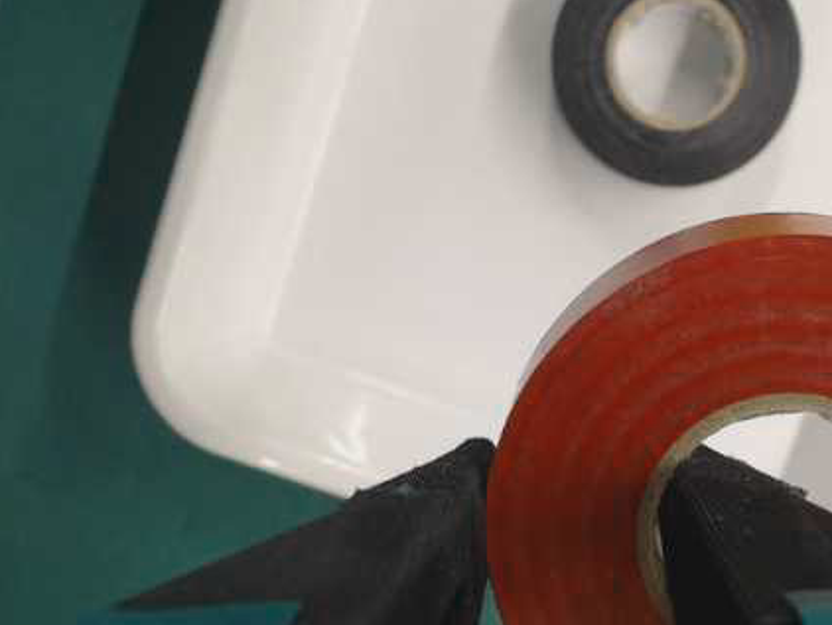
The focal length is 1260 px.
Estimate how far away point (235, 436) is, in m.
0.34
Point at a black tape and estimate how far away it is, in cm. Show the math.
Location: (671, 158)
Edges: (554, 73), (797, 73)
Apparent span = 797 − 554 = 243 px
Physical span ≈ 6.6 cm
Distance from the camera = focal length × physical span / apparent span = 1260 × 6.6 / 243 = 34.2 cm
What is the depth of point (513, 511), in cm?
15.0
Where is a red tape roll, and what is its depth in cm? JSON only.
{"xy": [736, 318], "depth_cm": 14.1}
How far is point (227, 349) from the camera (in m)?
0.36
